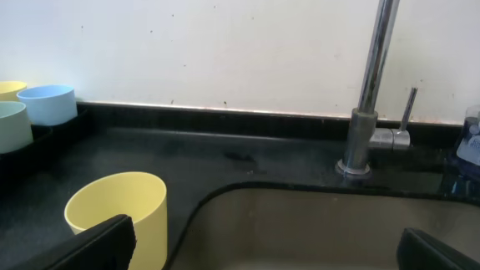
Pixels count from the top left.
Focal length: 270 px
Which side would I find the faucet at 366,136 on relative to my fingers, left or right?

right

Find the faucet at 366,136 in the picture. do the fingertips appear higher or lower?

lower

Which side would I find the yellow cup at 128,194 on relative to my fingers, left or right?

left

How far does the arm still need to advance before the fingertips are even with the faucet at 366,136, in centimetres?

28.3 centimetres

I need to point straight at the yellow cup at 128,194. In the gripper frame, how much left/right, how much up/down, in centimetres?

13.8 centimetres left / 9.8 centimetres down

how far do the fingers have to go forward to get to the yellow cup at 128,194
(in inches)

5.5 inches

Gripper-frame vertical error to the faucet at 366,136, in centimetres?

10.7 centimetres down

